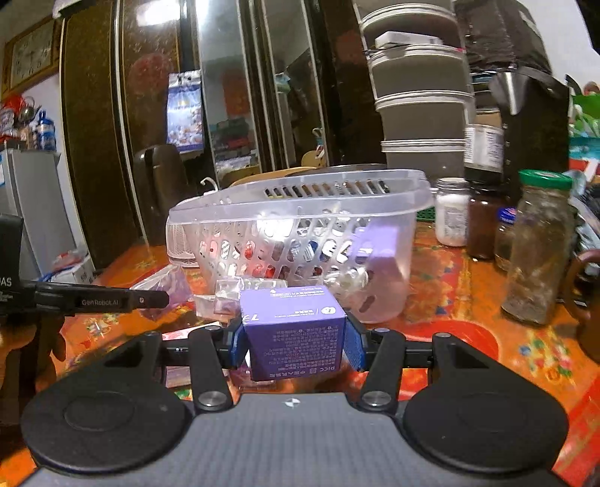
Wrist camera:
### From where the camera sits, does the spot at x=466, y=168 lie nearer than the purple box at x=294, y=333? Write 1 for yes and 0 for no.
0

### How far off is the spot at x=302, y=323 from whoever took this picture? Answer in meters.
approximately 0.117 meters

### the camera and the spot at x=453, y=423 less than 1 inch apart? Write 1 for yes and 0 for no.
0

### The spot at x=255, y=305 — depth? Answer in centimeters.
approximately 12.8 centimeters

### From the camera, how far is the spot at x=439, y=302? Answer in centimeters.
approximately 28.0 centimeters

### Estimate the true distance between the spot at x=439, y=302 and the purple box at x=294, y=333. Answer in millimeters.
approximately 229 millimeters

